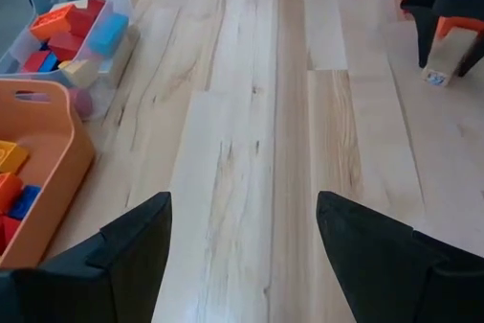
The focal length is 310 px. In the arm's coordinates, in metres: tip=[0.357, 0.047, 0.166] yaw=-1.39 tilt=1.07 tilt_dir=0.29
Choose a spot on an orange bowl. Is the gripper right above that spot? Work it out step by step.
Orange bowl: at (40, 146)
Where the gripper would land: (271, 314)
Error right in the image: about -0.239 m
Error up in the image: about 0.177 m
Image right, in the arm's axes = (cos(yaw), sin(yaw)) = (cos(-1.39), sin(-1.39)) = (0.180, -0.984)
Image up, in the arm's axes = (-sin(yaw), cos(yaw)) = (0.984, 0.180)
Move = error right * image right + error up * image up = -0.239 * (0.180, -0.984) + 0.177 * (0.984, 0.180) = (0.131, 0.267) m
Target = tip + move = (0.357, 0.047) + (0.131, 0.267) = (0.488, 0.314) m
Length of the move = sqrt(0.131^2 + 0.267^2) = 0.297 m
Lined up (within 0.02 m)? 0.297 >= 0.02, so no
